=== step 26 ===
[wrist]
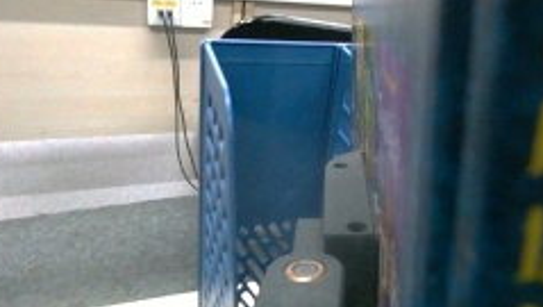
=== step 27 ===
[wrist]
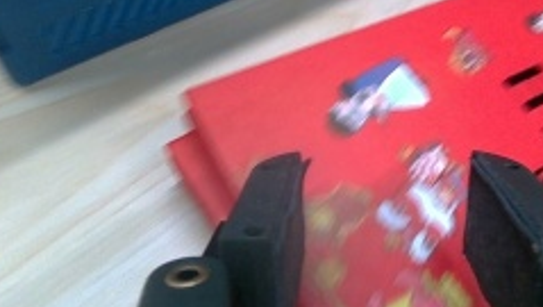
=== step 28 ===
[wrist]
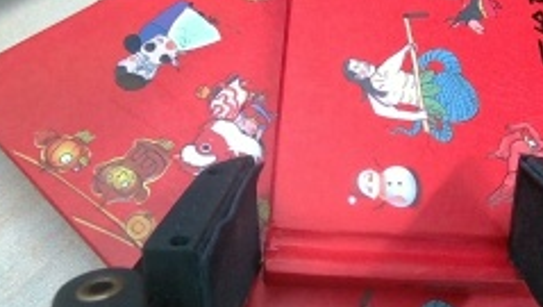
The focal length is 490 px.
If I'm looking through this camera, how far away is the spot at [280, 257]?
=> ~0.09 m
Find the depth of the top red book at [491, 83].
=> ~0.11 m
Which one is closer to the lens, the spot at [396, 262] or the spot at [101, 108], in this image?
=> the spot at [396, 262]
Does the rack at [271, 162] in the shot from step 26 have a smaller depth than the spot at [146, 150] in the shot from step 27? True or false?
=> false
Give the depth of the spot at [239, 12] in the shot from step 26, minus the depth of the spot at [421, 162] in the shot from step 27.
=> 1.41 m
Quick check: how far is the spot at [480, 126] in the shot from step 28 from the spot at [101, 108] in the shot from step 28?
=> ~0.09 m
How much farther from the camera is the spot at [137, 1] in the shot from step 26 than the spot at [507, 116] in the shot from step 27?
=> 1.31 m
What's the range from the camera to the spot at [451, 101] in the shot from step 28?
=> ~0.11 m
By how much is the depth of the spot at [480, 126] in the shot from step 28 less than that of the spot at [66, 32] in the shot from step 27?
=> 0.06 m
